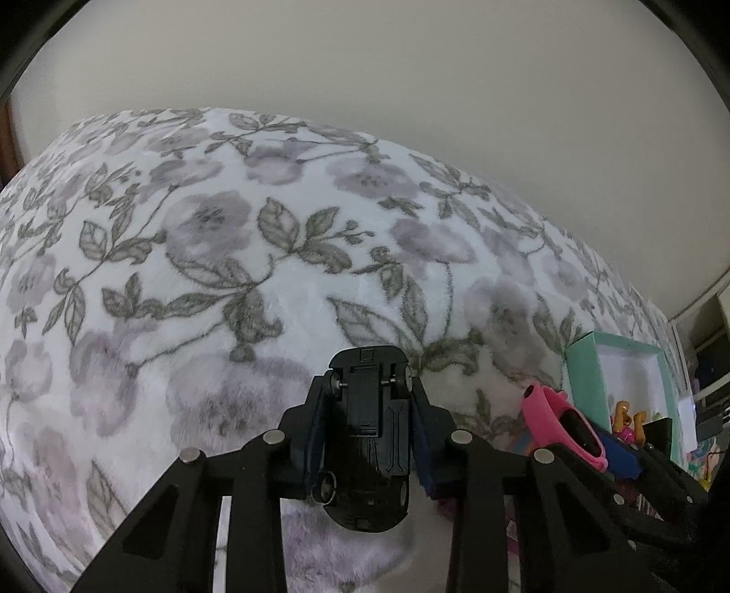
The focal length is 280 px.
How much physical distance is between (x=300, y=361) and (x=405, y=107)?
0.932ft

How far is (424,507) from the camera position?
0.106m

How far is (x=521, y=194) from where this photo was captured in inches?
11.23

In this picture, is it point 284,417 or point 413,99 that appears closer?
point 284,417

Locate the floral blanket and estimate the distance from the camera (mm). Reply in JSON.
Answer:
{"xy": [205, 256], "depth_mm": 142}

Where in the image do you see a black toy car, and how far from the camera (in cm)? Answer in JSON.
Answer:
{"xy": [367, 438], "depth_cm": 9.1}

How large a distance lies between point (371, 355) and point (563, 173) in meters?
0.341

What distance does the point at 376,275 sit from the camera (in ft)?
0.535

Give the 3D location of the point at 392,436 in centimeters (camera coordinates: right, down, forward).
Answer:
(1.0, 4.3, 9.1)

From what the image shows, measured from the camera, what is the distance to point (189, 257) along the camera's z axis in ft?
0.456

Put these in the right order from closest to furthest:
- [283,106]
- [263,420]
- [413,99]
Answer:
[263,420]
[413,99]
[283,106]

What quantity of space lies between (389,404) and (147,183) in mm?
239

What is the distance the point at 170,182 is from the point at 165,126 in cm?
13.9

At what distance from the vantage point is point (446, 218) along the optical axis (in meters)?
0.213

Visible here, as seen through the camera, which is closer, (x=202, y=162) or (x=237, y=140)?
(x=202, y=162)

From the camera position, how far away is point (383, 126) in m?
0.267

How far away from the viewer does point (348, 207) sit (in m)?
0.190

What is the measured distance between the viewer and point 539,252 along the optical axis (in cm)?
23.4

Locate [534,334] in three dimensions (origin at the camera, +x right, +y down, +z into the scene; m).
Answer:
(0.124, 0.015, 0.176)
